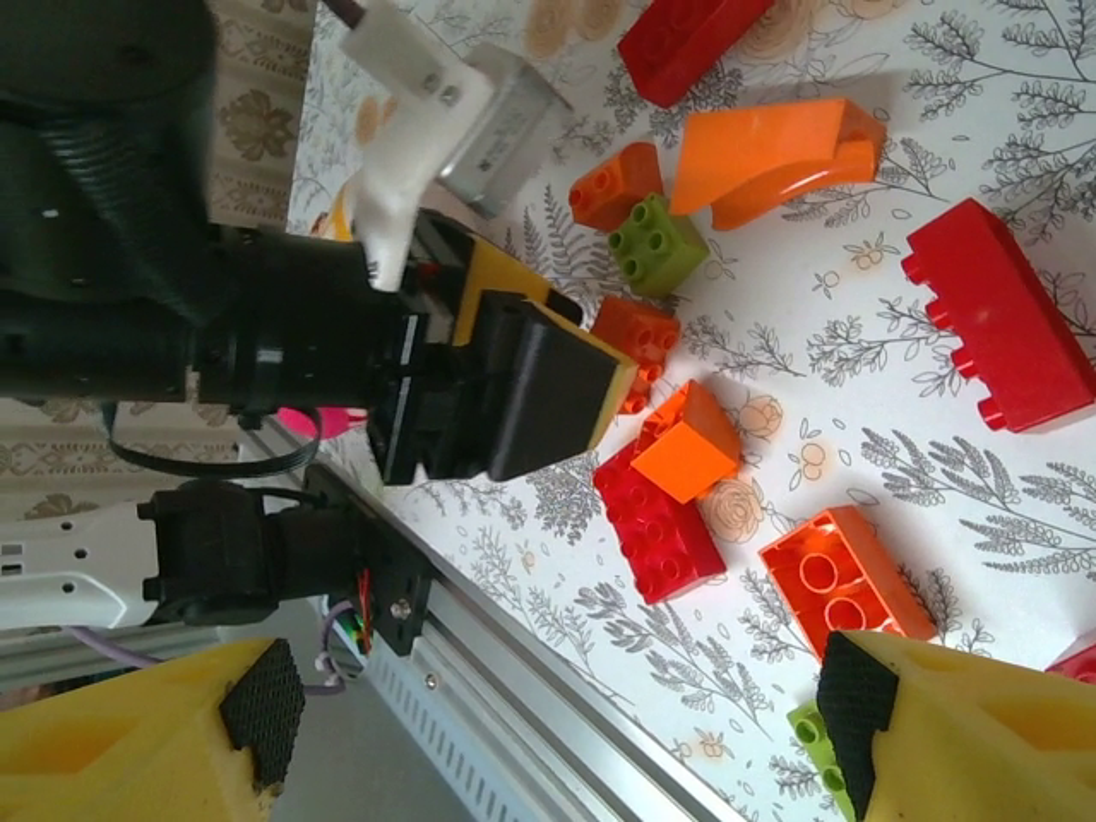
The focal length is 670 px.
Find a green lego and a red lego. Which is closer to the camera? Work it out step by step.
Green lego: pixel (656, 247), depth ≈ 27.7 cm
Red lego: pixel (1021, 350), depth ≈ 17.2 cm
Depths: 17.2 < 27.7
Answer: red lego
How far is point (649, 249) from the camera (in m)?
0.28
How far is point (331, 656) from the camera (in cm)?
53.9
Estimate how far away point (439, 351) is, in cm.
21.0
